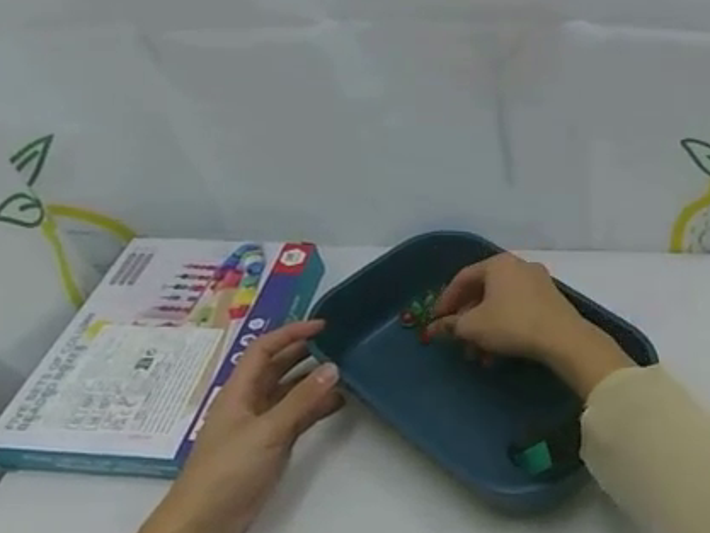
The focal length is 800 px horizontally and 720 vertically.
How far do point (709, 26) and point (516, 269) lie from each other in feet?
0.742

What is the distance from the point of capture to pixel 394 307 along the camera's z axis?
66.8cm

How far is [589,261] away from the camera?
2.255ft

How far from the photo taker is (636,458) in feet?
1.273

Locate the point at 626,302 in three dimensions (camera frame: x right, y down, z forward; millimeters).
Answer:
(228, 36, 649)

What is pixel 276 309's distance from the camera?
66.7 cm

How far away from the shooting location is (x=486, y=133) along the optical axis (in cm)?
61.4

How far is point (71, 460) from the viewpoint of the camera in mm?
620

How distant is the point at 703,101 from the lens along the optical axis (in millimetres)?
520

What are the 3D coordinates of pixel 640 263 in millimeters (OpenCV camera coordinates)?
(251, -1, 676)

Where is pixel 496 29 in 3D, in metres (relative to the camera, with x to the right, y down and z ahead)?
(0.097, -0.184, 0.540)

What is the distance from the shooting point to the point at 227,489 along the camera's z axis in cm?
51.5

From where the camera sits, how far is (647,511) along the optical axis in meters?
0.385
